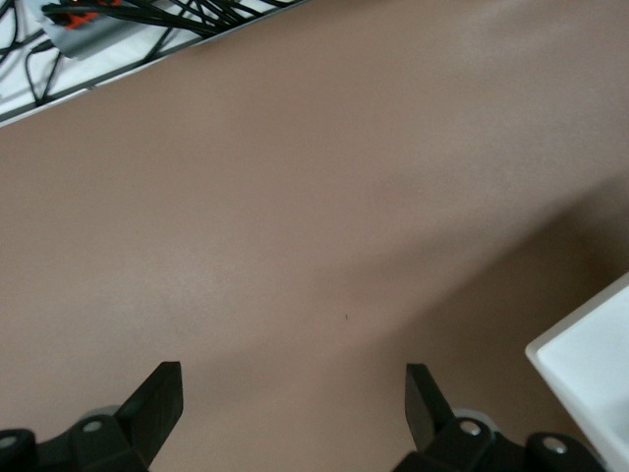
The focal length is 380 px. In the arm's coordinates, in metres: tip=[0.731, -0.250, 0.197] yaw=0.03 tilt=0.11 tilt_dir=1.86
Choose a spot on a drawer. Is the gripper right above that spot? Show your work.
Drawer: pixel (590, 373)
Where the gripper would land: (313, 309)
Error right in the picture ≈ 0.166 m
Error up in the picture ≈ -0.018 m
Picture right, in the arm's axes = (cos(yaw), sin(yaw)) = (cos(0.03), sin(0.03)) = (1.000, 0.030)
Picture up, in the arm's axes = (-sin(yaw), cos(yaw)) = (-0.030, 1.000)
Move = error right × picture right + error up × picture up = 0.166 × (1.000, 0.030) + (-0.018) × (-0.030, 1.000) = (0.167, -0.013) m
New position = tip + move = (0.731, -0.250) + (0.167, -0.013) = (0.898, -0.263) m
Length of the move = √(0.167² + (-0.013)²) = 0.168 m
Lined up (within 0.02 m)? 0.168 ≥ 0.02, so no
